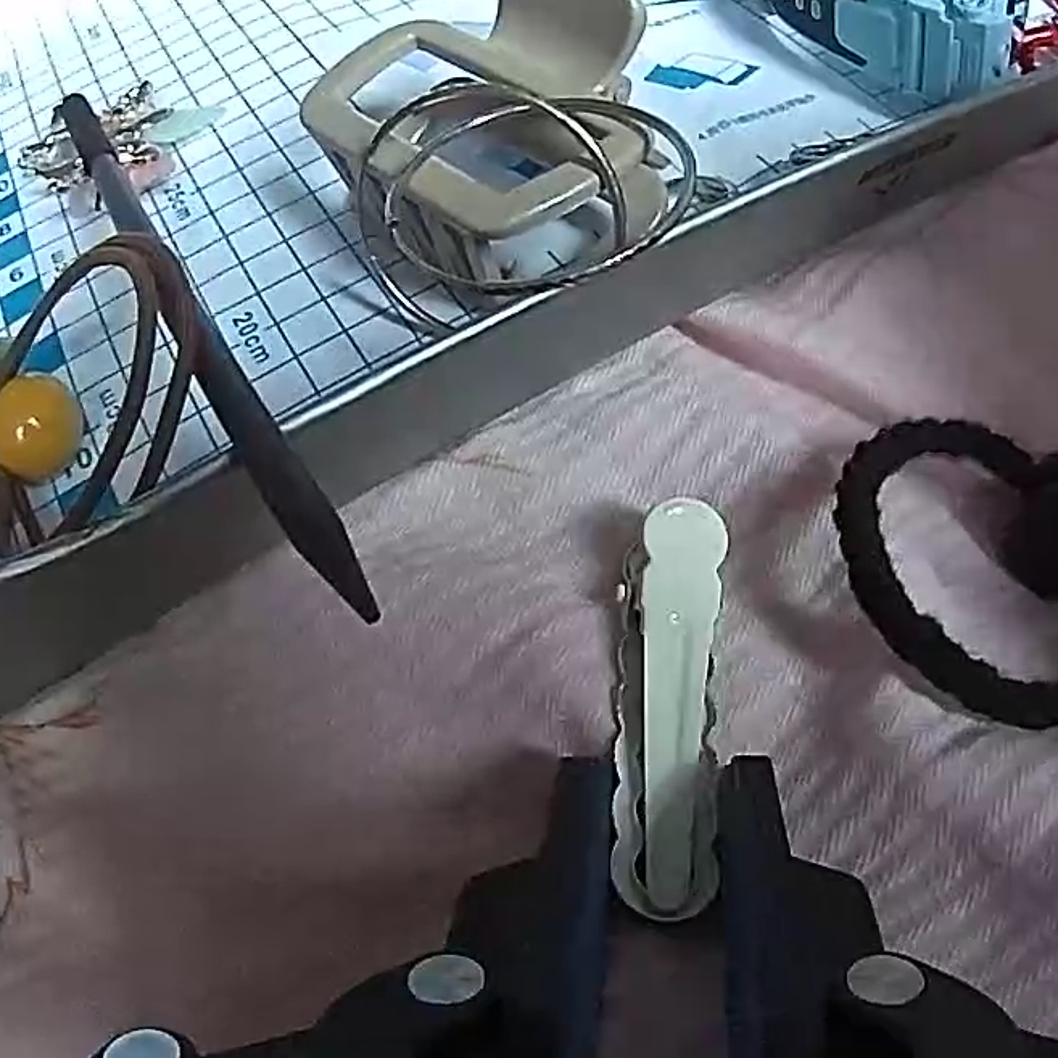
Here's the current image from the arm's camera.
Between saying the yellow bead at pixel x=29, y=425 is on the photo's right and saying it is on the photo's left, which is the mistake, the second or the first? -> the first
Which of the image's two halves, left or right, should you print if you want the yellow bead at pixel x=29, y=425 out of the print? -> right
If someone viewed this photo upside down, would the yellow bead at pixel x=29, y=425 look higher than the pale hair clip to them? -> no
